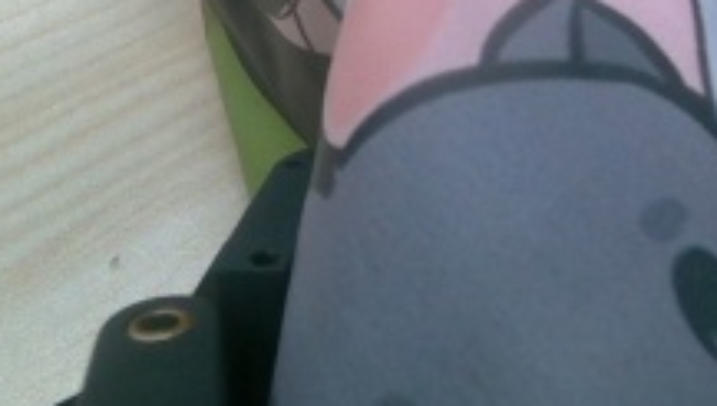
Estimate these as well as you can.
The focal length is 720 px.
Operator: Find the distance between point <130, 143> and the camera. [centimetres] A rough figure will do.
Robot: That's 15 cm.
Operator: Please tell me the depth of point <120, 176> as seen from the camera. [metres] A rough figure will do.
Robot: The depth is 0.14 m.
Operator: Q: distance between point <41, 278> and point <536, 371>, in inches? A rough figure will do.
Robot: The distance is about 4 in.
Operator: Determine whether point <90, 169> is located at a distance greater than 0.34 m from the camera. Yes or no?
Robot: No
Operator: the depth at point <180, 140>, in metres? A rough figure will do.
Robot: It's 0.15 m away.
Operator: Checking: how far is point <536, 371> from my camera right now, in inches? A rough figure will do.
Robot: I'd estimate 2 in.
